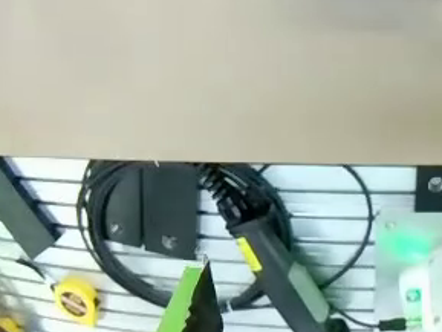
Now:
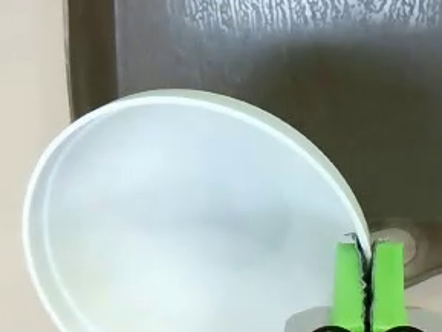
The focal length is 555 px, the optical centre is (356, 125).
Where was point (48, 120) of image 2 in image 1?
out of view
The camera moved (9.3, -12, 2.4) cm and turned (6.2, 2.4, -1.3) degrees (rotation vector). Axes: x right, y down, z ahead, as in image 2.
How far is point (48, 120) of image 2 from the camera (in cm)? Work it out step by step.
In image 1: out of view, so can't triangulate
Depth ≈ 29.9 cm
